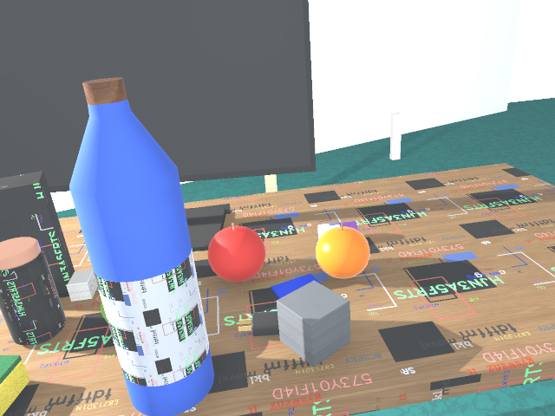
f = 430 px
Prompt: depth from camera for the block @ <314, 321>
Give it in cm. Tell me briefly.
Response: The camera is 44.1 cm from the block @ <314, 321>.

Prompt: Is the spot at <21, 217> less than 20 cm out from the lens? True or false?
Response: False

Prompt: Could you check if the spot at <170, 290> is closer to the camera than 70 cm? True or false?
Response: True

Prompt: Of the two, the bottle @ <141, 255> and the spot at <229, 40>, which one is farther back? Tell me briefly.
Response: Looks like the spot at <229, 40>.

